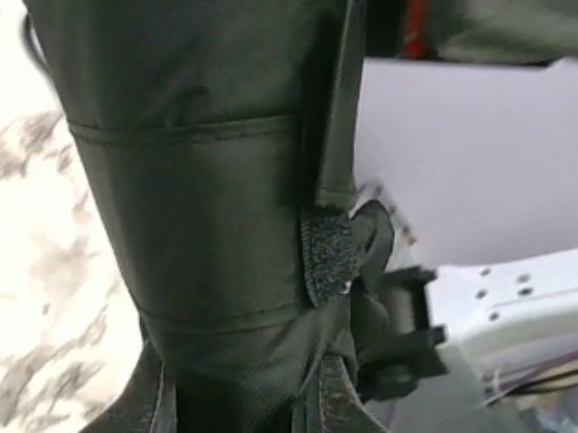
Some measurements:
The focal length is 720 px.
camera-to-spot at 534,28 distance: 98 mm
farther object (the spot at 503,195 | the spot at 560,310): the spot at 503,195
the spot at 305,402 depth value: 105 mm
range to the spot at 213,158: 104 mm
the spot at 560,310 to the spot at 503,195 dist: 340 mm
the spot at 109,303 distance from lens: 490 mm
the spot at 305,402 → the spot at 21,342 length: 364 mm
